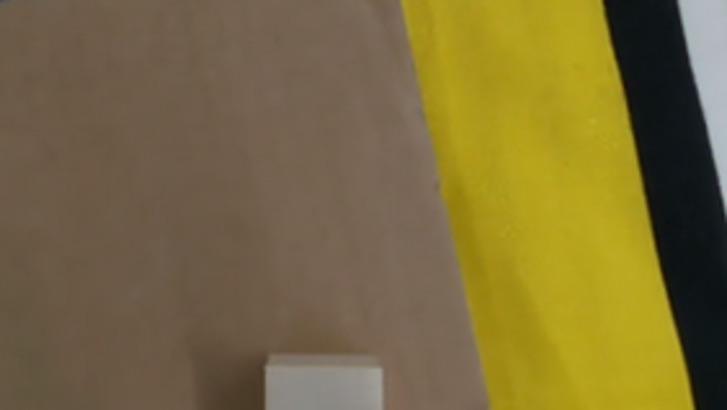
> What's the 3D distance pixel x=220, y=315 to pixel x=601, y=380 in cm? Roughly is fine. Say it as you would aloud.
eleven centimetres
> What's the 3D distance pixel x=50, y=32 to pixel x=158, y=357 in cm? Roughly is fine. Say it as you would aloud.
ten centimetres
> What's the 3D distance pixel x=320, y=246 to pixel x=457, y=223 in cm? Roughly is fine. Say it as you would aloud.
four centimetres
> Could you estimate how far pixel x=158, y=357 is from the camera in cm? Roughly is fine. Say it as you would aloud.
thirty-two centimetres
> please estimate depth for pixel x=320, y=246
Measure in cm. Roughly is fine. Say it as you would aloud.
thirty-three centimetres
> what depth is pixel x=457, y=223 at
Measure in cm. Roughly is fine. Say it as you would aloud.
thirty-three centimetres
